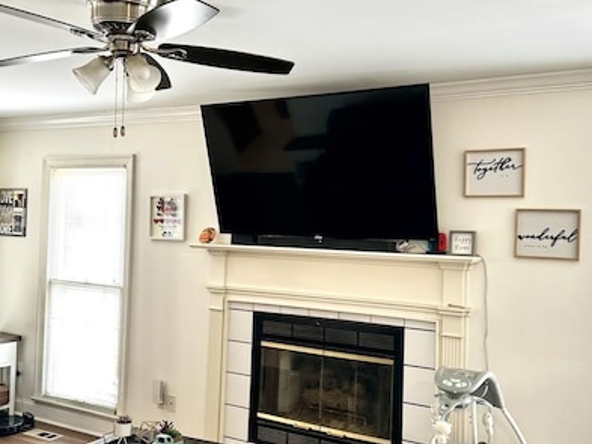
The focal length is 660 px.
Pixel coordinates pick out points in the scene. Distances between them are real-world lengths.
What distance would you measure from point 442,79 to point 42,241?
11.3ft

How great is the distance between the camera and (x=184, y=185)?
4.71 m

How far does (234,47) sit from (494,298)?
191 cm

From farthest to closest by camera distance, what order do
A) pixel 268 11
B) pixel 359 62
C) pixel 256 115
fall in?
pixel 256 115 → pixel 359 62 → pixel 268 11

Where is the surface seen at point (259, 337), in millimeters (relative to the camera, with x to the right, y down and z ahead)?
(-240, 763, 4348)

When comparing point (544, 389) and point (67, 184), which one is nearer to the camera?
point (544, 389)

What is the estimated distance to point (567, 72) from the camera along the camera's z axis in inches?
135

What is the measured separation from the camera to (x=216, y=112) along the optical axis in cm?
417

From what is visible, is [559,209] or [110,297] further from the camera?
[110,297]

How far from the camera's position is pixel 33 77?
12.6 feet

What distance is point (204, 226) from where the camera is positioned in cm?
463

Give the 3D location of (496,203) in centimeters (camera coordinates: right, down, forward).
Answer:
(108, -10, 364)

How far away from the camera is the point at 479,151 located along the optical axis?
3.69 m

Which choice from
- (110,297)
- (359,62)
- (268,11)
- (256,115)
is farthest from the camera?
(110,297)

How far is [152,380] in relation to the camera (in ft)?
15.7

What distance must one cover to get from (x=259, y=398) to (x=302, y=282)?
2.77ft

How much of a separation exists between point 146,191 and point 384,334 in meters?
2.07

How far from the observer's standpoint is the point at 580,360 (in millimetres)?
3403

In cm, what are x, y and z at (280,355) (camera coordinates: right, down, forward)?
(-10, 87, 430)

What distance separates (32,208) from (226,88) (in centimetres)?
236

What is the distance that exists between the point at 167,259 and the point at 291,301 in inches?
42.8

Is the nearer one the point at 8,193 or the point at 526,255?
the point at 526,255

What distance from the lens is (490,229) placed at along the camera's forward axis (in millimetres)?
3657
